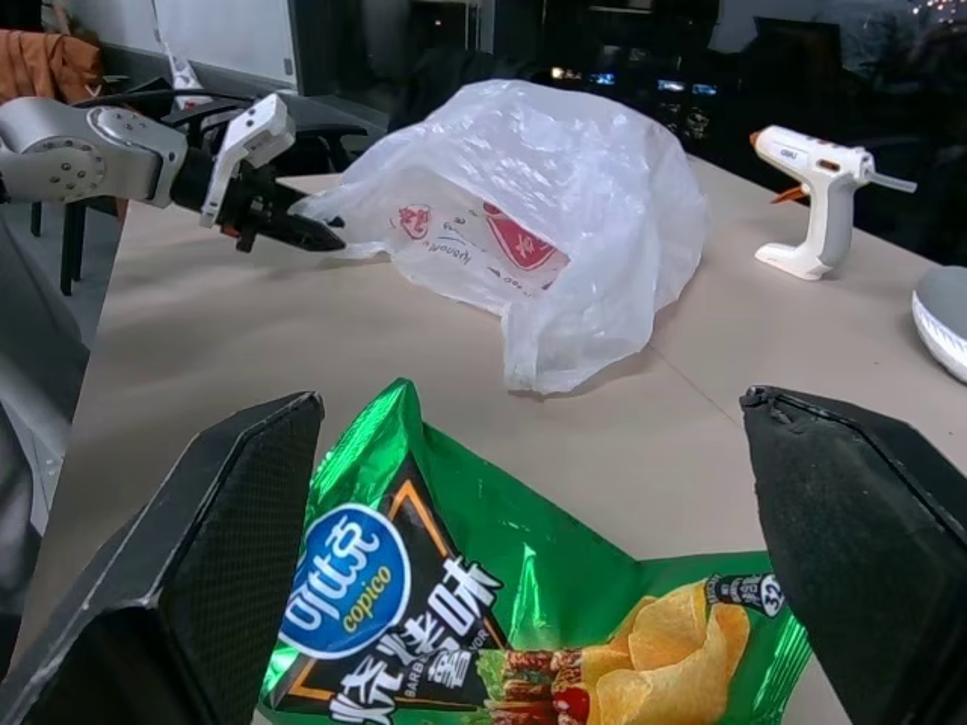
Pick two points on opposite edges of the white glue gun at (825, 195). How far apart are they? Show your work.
True size ~ 11.4 cm
Endpoints: (805, 278), (837, 146)
Size in pixels = sqrt((837 - 805)**2 + (278 - 146)**2) = 136 px
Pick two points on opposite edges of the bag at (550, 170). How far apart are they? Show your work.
True size ~ 20.3 cm
Endpoints: (453, 297), (605, 100)
Size in pixels = sqrt((605 - 453)**2 + (297 - 100)**2) = 249 px
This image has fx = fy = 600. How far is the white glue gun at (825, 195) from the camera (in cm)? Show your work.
Depth = focal length * true size / size in pixels = 600 * 11.4 / 136 = 50.3 cm
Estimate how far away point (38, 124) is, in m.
0.394
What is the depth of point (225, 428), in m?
0.078
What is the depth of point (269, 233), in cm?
50.6
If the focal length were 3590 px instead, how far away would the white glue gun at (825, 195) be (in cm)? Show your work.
Depth = focal length * true size / size in pixels = 3590 * 11.4 / 136 = 300.9 cm
